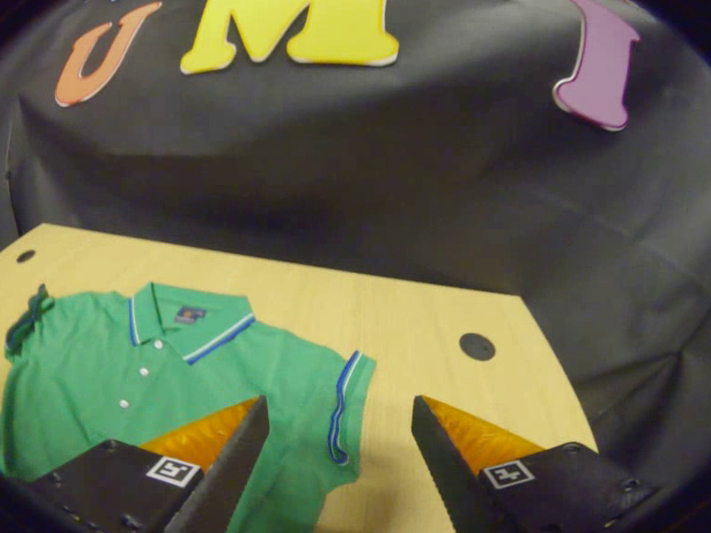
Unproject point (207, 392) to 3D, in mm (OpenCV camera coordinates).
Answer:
(-134, 131, 221)

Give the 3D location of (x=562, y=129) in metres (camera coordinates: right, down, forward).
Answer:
(0.301, -0.226, 0.299)

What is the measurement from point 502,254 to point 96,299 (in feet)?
2.05

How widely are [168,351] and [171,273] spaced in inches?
6.74

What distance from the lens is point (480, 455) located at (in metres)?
0.08

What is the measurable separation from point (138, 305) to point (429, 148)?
44.8 cm

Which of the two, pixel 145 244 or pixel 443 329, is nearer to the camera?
pixel 443 329

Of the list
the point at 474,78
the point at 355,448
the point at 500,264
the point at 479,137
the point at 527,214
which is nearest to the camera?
the point at 355,448

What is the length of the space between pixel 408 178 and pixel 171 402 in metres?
0.42

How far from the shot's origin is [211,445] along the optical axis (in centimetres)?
8.6

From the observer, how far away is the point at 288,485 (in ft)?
0.55

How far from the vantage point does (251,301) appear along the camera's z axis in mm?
362

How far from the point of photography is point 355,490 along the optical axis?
172mm

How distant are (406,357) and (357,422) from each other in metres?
0.11

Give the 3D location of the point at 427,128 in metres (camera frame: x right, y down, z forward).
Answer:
(0.098, -0.209, 0.345)

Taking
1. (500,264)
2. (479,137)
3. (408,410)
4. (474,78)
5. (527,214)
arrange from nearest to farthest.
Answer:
(408,410)
(474,78)
(479,137)
(527,214)
(500,264)

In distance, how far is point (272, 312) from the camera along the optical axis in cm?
35.1

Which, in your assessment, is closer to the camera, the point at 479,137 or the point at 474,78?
the point at 474,78

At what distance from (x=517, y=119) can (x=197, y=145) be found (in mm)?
476

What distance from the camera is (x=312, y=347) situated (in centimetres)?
31.2

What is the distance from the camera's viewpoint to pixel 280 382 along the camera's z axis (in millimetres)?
264

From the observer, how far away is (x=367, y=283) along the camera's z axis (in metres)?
0.45

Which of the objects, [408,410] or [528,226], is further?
[528,226]
